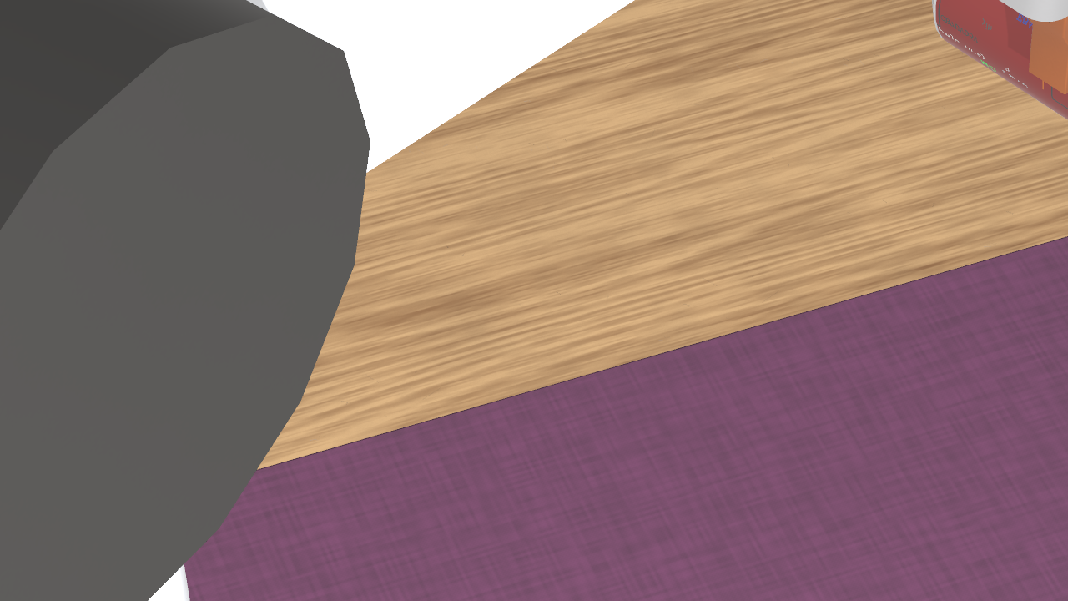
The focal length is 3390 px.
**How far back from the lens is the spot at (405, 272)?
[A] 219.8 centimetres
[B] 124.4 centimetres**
A

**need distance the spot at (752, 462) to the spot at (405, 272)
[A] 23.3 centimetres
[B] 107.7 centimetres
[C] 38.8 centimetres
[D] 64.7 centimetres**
B

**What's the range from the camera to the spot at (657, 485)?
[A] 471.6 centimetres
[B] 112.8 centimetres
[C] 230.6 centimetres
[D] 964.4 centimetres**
B

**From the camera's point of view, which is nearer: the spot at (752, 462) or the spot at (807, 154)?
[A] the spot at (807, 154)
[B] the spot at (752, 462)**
B

